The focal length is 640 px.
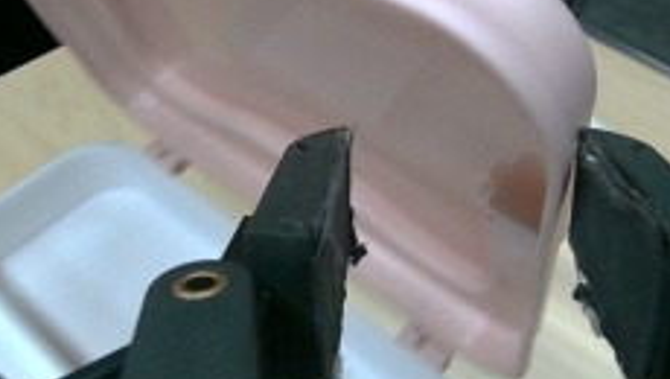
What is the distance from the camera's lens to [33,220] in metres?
0.397

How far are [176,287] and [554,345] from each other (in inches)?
12.78

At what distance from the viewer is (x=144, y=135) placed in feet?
1.588

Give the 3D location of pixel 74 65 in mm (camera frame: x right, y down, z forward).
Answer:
(-214, -104, 544)

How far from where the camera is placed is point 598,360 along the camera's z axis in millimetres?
345

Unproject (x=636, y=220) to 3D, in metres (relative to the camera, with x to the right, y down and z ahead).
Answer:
(0.038, 0.004, 0.076)

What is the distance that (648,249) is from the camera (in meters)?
0.073

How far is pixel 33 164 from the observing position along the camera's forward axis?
0.477 m

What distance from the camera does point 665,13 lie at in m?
1.568

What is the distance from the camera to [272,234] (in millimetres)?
73

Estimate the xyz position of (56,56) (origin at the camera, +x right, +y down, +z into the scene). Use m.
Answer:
(-0.232, -0.113, 0.554)

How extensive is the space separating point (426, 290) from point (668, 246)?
0.155 meters

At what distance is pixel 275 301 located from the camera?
0.075m

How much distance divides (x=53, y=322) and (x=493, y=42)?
0.343m

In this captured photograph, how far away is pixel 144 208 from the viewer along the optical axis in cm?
40.5
